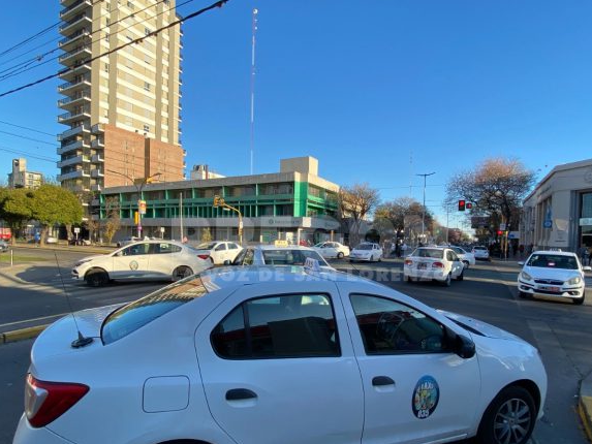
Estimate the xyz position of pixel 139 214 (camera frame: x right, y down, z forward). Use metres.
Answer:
(-12.87, -0.50, 30.83)

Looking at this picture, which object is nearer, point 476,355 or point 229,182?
point 476,355

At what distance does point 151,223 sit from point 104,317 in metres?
67.1

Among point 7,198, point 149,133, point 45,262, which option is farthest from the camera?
point 149,133

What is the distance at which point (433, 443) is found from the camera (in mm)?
2652

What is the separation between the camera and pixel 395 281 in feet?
53.4

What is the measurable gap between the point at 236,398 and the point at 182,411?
31 cm

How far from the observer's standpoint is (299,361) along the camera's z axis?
2333 millimetres

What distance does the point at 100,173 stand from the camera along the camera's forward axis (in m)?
68.3

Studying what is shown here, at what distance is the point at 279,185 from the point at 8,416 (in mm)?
52740

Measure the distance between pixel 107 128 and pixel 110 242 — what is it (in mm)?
20494

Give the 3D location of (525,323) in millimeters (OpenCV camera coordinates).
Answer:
(5428, 2426, 8243)

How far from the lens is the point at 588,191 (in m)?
34.3

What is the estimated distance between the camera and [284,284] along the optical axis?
258 cm

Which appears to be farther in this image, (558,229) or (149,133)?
(149,133)

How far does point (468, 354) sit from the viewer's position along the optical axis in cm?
266

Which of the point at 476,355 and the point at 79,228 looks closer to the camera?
the point at 476,355

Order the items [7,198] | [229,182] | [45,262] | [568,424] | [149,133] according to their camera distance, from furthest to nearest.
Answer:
[149,133], [229,182], [7,198], [45,262], [568,424]

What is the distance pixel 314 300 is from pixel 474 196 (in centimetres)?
4607

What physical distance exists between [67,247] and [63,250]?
37.3ft

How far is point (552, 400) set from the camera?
4.11 metres

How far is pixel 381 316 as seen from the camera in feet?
9.24

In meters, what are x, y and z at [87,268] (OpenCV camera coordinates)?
(-7.28, 1.70, 12.94)
